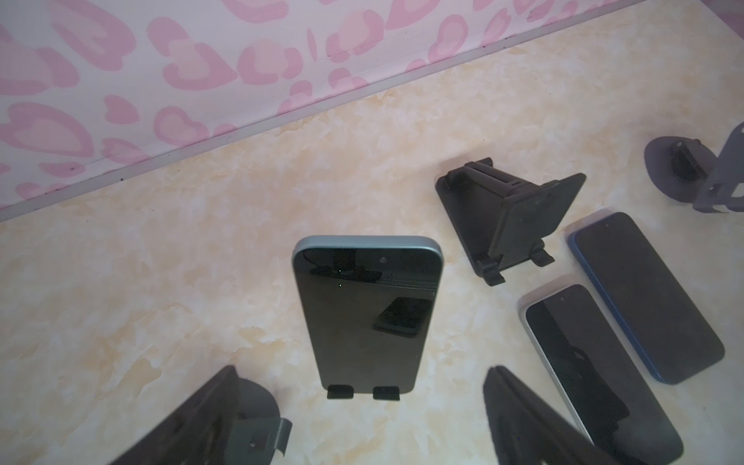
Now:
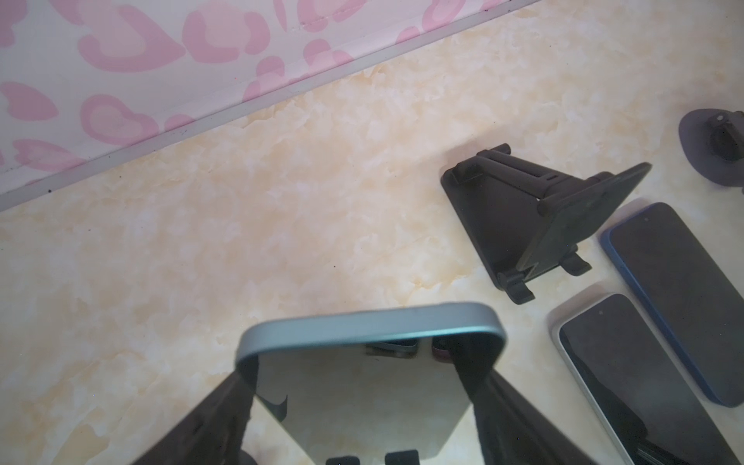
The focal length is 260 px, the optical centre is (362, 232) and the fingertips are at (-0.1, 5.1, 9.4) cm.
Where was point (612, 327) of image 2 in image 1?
[570, 310]
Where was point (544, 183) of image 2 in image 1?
[509, 187]
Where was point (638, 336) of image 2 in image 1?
[592, 319]
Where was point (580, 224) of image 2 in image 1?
[536, 220]
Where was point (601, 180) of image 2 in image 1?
[548, 185]
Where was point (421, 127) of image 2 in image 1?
[421, 142]
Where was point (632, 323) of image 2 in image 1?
[589, 309]
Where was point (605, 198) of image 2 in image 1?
[552, 199]
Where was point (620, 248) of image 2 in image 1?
[582, 247]
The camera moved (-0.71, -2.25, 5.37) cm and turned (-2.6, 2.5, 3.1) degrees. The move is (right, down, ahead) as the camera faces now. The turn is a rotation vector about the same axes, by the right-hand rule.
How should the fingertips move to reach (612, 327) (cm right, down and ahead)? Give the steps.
Match in image 1: (570, 310)
Lens distortion: small
Without the rotation = (570, 310) rotated by (2.6, -2.5, -3.1) degrees = (553, 284)
Disparity in x = 553 - 612 = -59 px
Pixels from centre = 553 - 362 = 191 px
Depth = (focal length × move right - pixels from centre × move ahead) / disparity = (260 × (-0.71) - 191 × 5.37) / (-59) = (-184.6 - 1025.67) / (-59) = -1210.27 / (-59) = 20.5 cm
Right of the camera ≈ 19.8 cm
Down from the camera ≈ 7.0 cm
Offset = (right, down, depth) - fingertips = (19.8, 7.0, 20.5) - (-0.1, 5.1, 9.4) = (19.9, 1.9, 11.1) cm
If I closed now, would that point be between the fingertips? no
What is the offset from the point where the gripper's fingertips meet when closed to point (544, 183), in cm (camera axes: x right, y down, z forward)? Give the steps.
Match in image 1: (509, 187)
Lens distortion: small
Without the rotation = (509, 187) rotated by (2.6, -2.5, -3.1) degrees = (493, 168)
Disparity in x = 493 - 544 = -51 px
Pixels from centre = 493 - 362 = 131 px
Depth = (focal length × move right - pixels from centre × move ahead) / disparity = (260 × (-0.71) - 131 × 5.37) / (-51) = (-184.6 - 703.47) / (-51) = -888.07 / (-51) = 17.4 cm
Right of the camera ≈ 12.3 cm
Down from the camera ≈ -3.1 cm
Offset = (right, down, depth) - fingertips = (12.3, -3.1, 17.4) - (-0.1, 5.1, 9.4) = (12.4, -8.2, 8.0) cm
If I closed now, would that point be between the fingertips? no
